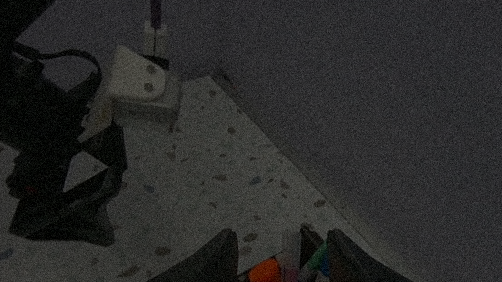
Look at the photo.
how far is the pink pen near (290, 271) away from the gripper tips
14.0cm
